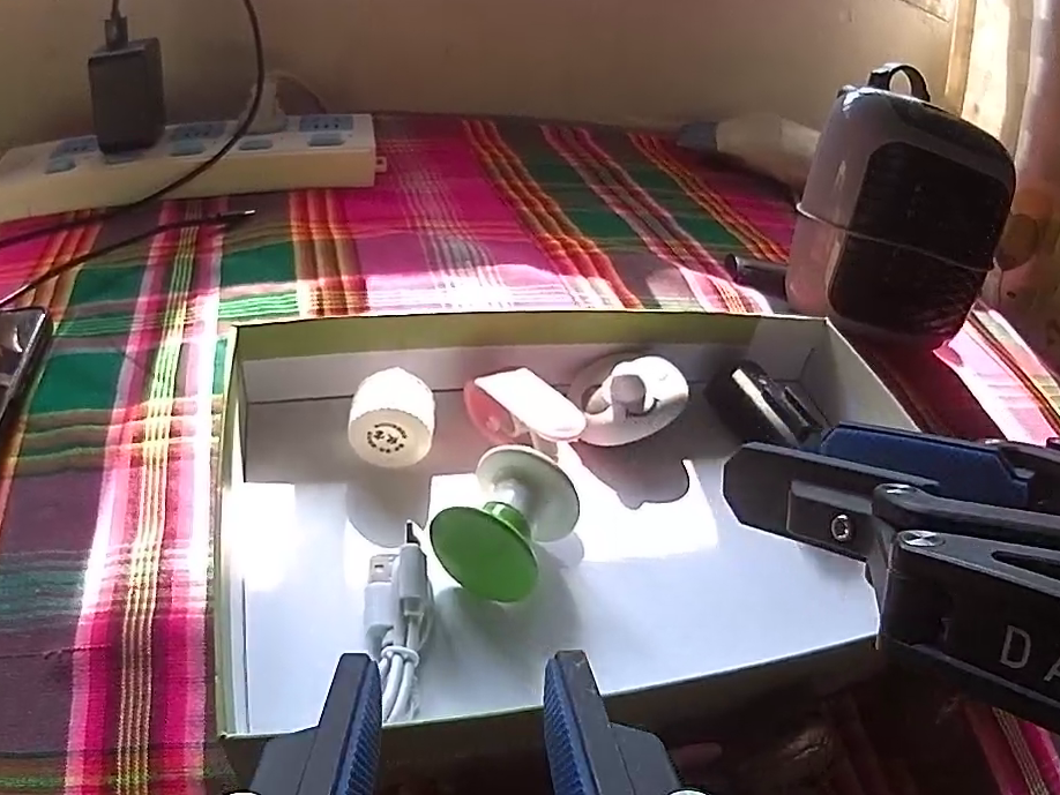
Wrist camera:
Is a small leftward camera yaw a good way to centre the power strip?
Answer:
yes
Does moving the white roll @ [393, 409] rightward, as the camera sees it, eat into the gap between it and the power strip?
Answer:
no
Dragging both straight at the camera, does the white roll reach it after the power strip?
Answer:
no
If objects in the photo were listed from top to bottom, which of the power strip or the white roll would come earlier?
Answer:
the power strip
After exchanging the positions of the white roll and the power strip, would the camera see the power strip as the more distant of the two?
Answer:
no
